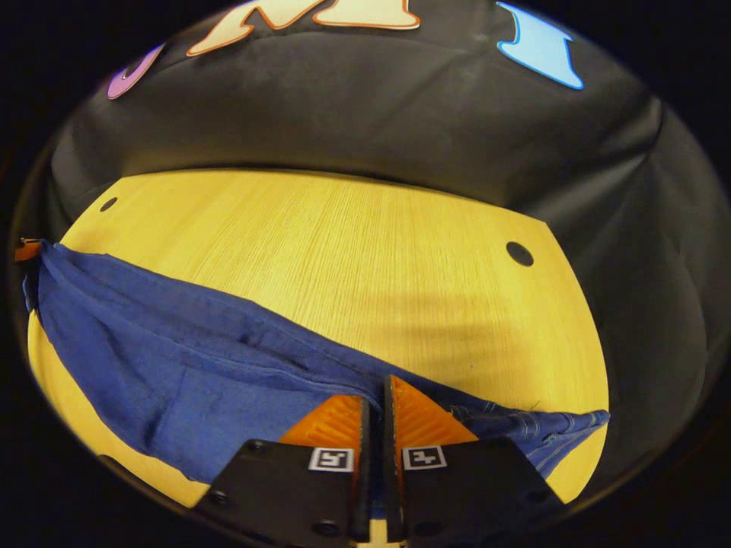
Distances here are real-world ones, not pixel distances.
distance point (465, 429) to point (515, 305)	10 in
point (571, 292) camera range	12 in
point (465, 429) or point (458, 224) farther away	Point (458, 224)
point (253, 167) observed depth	16 in
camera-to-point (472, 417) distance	6 in
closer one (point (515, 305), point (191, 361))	Point (191, 361)
